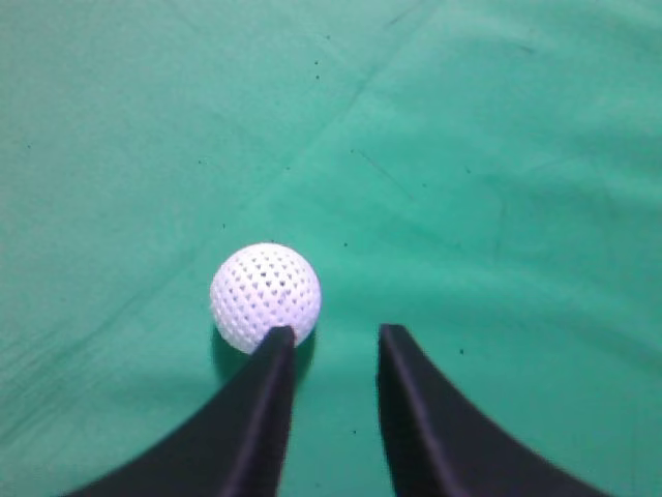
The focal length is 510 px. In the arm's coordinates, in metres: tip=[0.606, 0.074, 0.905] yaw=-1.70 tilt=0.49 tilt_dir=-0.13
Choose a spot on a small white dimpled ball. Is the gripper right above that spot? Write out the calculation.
Small white dimpled ball: at (265, 287)
Going straight down, the gripper lands at: (338, 337)
Offset right in the image ≈ -0.025 m
Offset up in the image ≈ 0.019 m
Image right, in the arm's axes = (cos(yaw), sin(yaw)) = (cos(-1.70), sin(-1.70)) = (-0.129, -0.992)
Image up, in the arm's axes = (-sin(yaw), cos(yaw)) = (0.992, -0.129)
Move = offset right × image right + offset up × image up = -0.025 × (-0.129, -0.992) + 0.019 × (0.992, -0.129) = (0.022, 0.022) m
Goal = tip + move = (0.606, 0.074) + (0.022, 0.022) = (0.628, 0.096) m
Length of the move = √(0.022² + 0.022²) = 0.031 m
Lined up (within 0.02 m)? 0.031 ≥ 0.02, so no
